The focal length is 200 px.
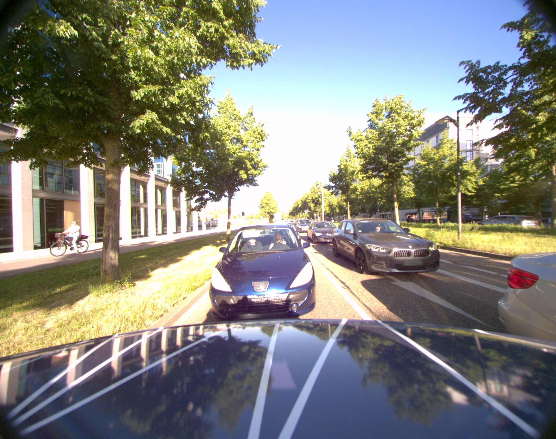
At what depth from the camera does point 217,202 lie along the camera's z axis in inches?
646

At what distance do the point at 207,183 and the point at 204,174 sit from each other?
4.69ft

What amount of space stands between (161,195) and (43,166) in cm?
2701

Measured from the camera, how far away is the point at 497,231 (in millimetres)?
15708

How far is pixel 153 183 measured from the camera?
22.5 m

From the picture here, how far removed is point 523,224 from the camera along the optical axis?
18252 millimetres

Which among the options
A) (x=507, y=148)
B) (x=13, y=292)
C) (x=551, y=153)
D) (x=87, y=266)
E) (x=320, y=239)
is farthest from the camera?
(x=551, y=153)

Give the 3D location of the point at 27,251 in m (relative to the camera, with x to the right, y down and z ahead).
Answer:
(-14.39, 1.69, 11.17)

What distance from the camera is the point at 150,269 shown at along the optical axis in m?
6.95

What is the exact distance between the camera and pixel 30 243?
11.3 metres

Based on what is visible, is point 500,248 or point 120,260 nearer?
point 500,248

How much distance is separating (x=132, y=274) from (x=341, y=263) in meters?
7.19

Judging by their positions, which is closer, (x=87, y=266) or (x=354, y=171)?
(x=87, y=266)

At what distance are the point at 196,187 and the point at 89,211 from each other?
9186 millimetres

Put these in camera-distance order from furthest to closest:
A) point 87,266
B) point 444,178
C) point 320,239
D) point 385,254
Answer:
1. point 444,178
2. point 320,239
3. point 87,266
4. point 385,254

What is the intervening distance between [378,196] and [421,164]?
15.3 meters

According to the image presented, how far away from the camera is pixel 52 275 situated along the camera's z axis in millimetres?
6413

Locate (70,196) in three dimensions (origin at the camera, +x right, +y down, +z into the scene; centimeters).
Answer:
(-1638, -197, 1535)

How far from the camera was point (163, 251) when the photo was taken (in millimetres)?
10594

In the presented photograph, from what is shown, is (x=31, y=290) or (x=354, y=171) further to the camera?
(x=354, y=171)

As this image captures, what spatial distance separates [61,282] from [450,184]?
104 ft

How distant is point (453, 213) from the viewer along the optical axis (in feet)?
167

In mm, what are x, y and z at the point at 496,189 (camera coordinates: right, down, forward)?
(29066, -4331, 26106)
